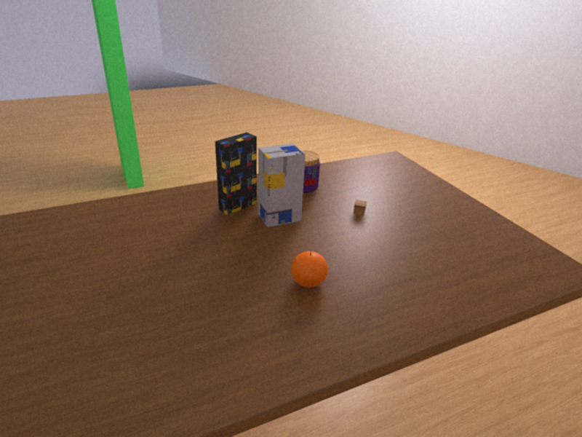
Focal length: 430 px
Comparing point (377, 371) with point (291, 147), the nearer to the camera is point (377, 371).
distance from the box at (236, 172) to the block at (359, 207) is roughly 0.32 m
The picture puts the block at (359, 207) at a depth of 1.11 m.
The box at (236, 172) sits 1.06 m from the camera.
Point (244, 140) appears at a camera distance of 1.03 m.
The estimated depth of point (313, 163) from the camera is 1.17 m.
